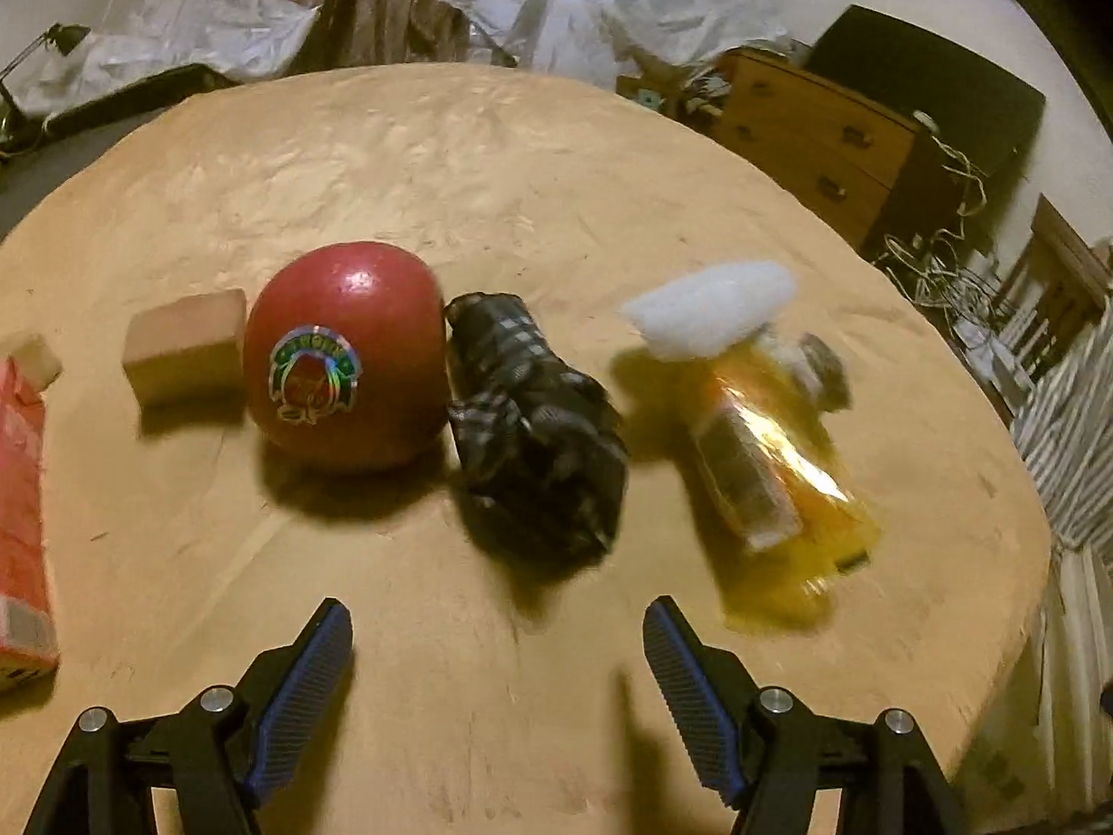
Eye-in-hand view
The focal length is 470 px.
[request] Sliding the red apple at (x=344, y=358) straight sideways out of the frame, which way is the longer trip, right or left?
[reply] Right
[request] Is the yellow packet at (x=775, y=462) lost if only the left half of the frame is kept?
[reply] Yes
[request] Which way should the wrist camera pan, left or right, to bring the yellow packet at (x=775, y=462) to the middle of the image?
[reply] Right
